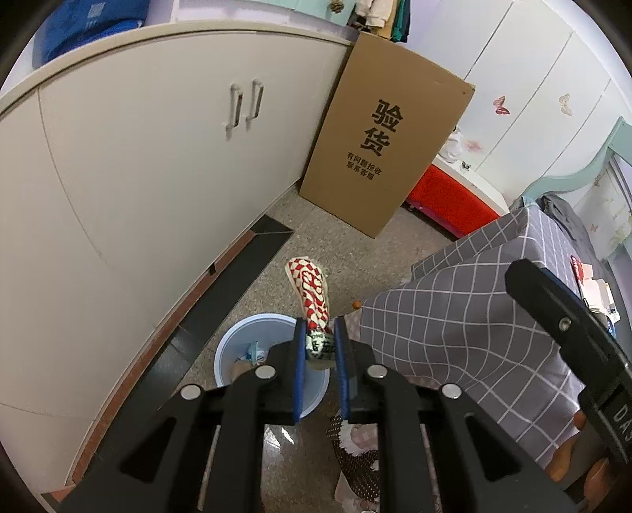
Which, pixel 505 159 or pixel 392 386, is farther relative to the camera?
pixel 505 159

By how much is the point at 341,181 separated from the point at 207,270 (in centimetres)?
66.5

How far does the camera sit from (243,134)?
498mm

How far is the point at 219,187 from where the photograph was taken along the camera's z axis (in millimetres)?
549

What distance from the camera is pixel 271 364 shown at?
3.52 inches

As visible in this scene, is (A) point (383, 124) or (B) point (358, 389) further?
(A) point (383, 124)

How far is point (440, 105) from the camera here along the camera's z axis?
0.62m

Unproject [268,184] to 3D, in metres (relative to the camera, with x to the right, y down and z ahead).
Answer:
(-0.178, -0.288, 0.829)

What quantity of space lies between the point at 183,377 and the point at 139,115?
0.70m

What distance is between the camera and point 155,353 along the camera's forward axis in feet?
2.00

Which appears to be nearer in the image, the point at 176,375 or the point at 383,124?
the point at 176,375

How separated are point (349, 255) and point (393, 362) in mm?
711

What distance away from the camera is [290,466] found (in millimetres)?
542

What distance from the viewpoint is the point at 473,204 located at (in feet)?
3.69

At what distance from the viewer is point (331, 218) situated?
1.15 meters

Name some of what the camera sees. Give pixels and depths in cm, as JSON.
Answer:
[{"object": "dark strip", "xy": [241, 276], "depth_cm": 85.3}, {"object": "crumpled red-and-white patterned snack wrapper", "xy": [314, 300], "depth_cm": 12.6}]

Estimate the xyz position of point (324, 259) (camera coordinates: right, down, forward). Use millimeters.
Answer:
(27, -18, 1004)

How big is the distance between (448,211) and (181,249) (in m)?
1.33
